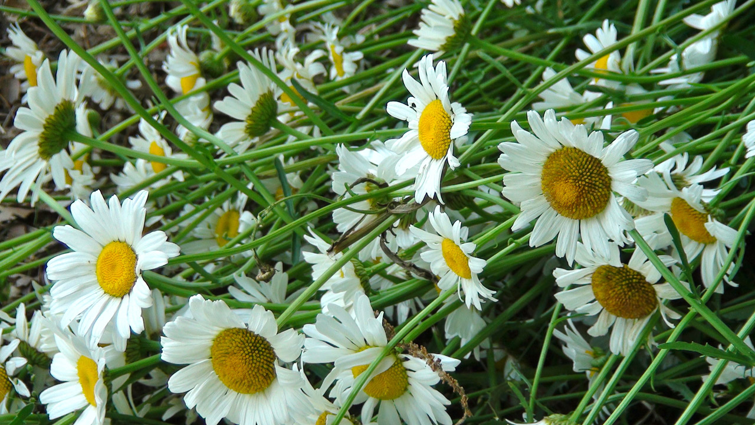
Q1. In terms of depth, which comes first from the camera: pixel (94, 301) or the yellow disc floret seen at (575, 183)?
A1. Closer: the yellow disc floret seen at (575, 183)

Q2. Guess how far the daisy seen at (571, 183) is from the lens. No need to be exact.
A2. It's roughly 230 millimeters from the lens.

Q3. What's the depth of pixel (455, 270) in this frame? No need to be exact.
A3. 261 millimeters.

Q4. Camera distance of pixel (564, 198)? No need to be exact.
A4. About 234 millimeters from the camera.

